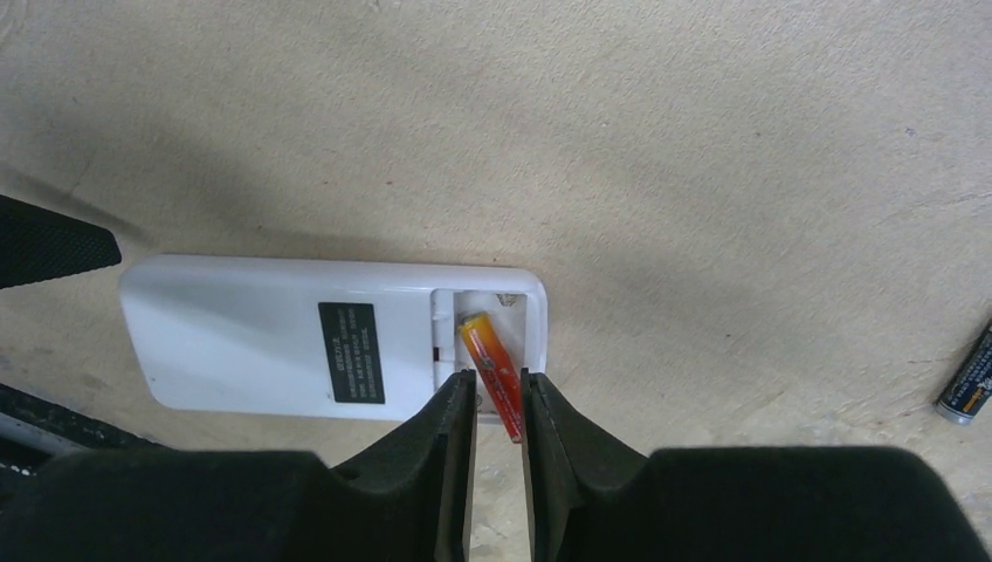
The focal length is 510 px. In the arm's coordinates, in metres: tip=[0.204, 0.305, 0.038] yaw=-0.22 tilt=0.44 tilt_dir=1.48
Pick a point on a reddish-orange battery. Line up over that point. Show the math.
Reddish-orange battery: at (494, 363)
Spot straight below the gripper: (501, 357)
Error right in the image ≈ -0.002 m
Error up in the image ≈ -0.003 m
Image right, in the arm's axes = (cos(yaw), sin(yaw)) = (cos(-0.22), sin(-0.22)) = (0.976, -0.218)
Image up, in the arm's axes = (-sin(yaw), cos(yaw)) = (0.218, 0.976)
Move = error right × image right + error up × image up = -0.002 × (0.976, -0.218) + (-0.003) × (0.218, 0.976) = (-0.003, -0.002) m
Target = tip + move = (0.204, 0.305) + (-0.003, -0.002) = (0.201, 0.303) m
Distance to move = √((-0.003)² + (-0.002)²) = 0.004 m
Already lined up (within 0.02 m)? 0.004 < 0.02, so yes
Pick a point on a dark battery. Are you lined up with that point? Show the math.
Dark battery: at (965, 386)
Spot straight below the gripper: (501, 357)
Error right in the image ≈ 0.153 m
Error up in the image ≈ -0.012 m
Image right, in the arm's axes = (cos(yaw), sin(yaw)) = (cos(-0.22), sin(-0.22)) = (0.976, -0.218)
Image up, in the arm's axes = (-sin(yaw), cos(yaw)) = (0.218, 0.976)
Move = error right × image right + error up × image up = 0.153 × (0.976, -0.218) + (-0.012) × (0.218, 0.976) = (0.147, -0.045) m
Target = tip + move = (0.204, 0.305) + (0.147, -0.045) = (0.351, 0.260) m
Distance to move = √(0.147² + (-0.045)²) = 0.154 m
Lined up (within 0.02 m)? 0.154 ≥ 0.02, so no
